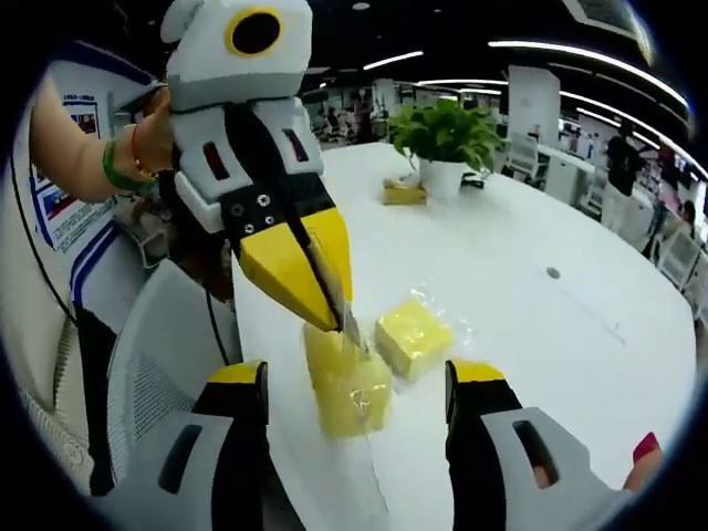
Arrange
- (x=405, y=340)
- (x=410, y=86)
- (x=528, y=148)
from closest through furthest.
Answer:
(x=405, y=340), (x=528, y=148), (x=410, y=86)

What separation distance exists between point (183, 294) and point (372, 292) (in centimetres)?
31.5

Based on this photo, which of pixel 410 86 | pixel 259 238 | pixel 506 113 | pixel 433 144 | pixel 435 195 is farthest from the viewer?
pixel 410 86

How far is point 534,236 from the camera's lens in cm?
49.7

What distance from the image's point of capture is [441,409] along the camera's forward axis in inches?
8.82

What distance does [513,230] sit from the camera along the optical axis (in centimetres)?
52.6

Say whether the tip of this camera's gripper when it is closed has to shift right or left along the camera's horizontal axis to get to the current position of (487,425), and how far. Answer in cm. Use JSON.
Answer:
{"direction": "right", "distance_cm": 2.8}

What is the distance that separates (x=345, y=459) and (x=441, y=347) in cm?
17.9

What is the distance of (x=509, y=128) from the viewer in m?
3.51

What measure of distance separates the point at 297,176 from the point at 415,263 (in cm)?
38.3

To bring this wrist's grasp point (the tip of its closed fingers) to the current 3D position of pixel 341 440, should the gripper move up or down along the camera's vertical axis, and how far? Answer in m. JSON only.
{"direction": "down", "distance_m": 0.147}

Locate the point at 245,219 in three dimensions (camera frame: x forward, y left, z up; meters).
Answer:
(0.084, 0.043, 0.017)

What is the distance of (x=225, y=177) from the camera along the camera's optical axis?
8.5 centimetres

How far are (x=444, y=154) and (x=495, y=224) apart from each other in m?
0.25

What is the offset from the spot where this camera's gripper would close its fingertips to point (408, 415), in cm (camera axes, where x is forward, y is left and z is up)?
(9.8, -5.1, -12.4)

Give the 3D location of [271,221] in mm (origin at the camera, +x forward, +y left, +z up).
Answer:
(88, 33, 16)

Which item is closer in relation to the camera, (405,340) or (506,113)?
(405,340)

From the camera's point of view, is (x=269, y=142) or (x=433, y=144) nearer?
(x=269, y=142)

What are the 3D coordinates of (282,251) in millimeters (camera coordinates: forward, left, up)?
(86, 28, 4)

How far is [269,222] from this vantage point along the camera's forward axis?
0.09 meters

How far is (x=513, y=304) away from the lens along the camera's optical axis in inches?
13.20

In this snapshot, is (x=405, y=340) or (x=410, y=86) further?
(x=410, y=86)

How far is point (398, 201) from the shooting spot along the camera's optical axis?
674 mm

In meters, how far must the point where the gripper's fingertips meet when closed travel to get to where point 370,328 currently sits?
0.22

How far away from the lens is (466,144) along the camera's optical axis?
0.56 m

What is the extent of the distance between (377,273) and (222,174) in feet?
1.23

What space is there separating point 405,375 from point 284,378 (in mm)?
160
